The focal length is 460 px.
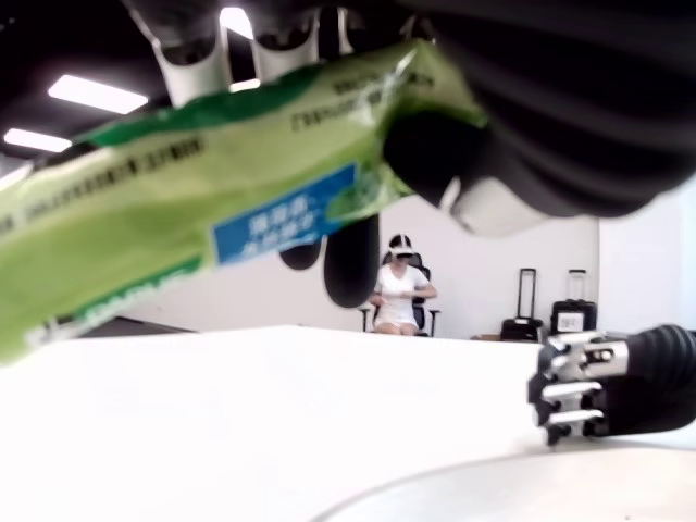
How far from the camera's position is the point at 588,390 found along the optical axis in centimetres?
24.8

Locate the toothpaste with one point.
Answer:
(208, 200)

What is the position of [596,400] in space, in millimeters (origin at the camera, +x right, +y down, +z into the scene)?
(163, 89, 247)

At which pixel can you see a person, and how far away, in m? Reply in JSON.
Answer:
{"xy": [399, 291], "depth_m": 3.154}

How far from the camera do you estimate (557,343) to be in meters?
0.251

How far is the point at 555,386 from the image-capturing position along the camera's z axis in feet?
0.786

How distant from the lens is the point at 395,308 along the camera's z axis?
3.171m

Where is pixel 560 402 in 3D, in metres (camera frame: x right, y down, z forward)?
(0.133, 0.087, 0.246)

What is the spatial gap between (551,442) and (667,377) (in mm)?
84

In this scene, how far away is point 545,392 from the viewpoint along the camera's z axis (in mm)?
239

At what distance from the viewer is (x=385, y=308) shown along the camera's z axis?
3.200 metres

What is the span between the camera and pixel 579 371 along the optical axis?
221mm

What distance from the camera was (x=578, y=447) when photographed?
9.43 inches
